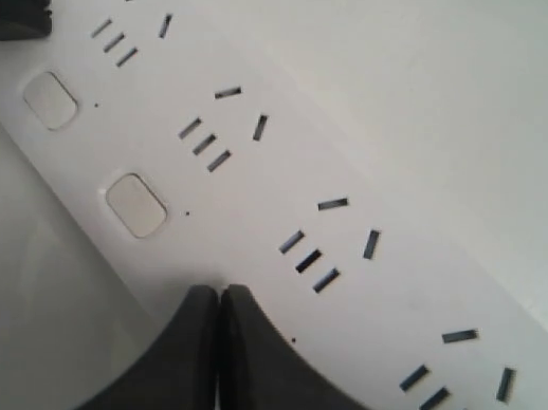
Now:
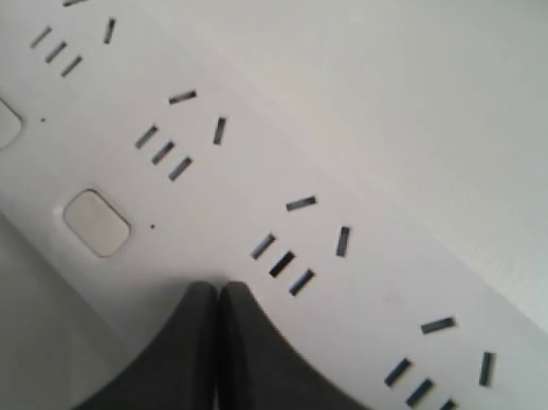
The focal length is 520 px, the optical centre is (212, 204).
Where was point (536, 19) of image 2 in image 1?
[544, 50]
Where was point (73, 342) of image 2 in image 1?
[115, 316]
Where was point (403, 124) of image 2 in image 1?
[415, 139]
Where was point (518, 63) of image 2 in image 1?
[525, 89]
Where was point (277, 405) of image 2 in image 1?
on the gripper
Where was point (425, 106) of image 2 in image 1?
[436, 124]
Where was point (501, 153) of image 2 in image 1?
[506, 169]
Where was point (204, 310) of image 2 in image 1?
on the gripper
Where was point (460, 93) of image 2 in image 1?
[469, 114]
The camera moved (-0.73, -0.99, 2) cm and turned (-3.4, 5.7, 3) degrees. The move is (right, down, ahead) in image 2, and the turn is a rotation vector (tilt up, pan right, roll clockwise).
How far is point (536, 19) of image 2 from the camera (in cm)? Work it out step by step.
Match in image 1: (544, 50)
Lens distortion: small
Without the rotation = (544, 50) rotated by (3.4, -5.7, -3) degrees = (472, 10)
Shift in x = 472 − 536 = -64 px
Pixels from centre = 472 − 212 = 260 px
Depth = (focal length × move right − pixels from centre × move ahead) ÷ shift = (520 × (-0.73) − 260 × 2) ÷ (-64) = (-379.6 − 520) ÷ (-64) = -899.6 ÷ (-64) = 14.1 cm
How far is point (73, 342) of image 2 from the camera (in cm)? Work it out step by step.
Match in image 1: (115, 316)
Lens distortion: small
Without the rotation = (115, 316) rotated by (3.4, -5.7, -3) degrees = (67, 293)
Shift in y = 293 − 342 = -49 px
Pixels from centre = 293 − 204 = 89 px
Depth = (focal length × move down − pixels from centre × move ahead) ÷ shift = (520 × (-0.99) − 89 × 2) ÷ (-49) = (-514.8 − 178) ÷ (-49) = -692.8 ÷ (-49) = 14.1 cm
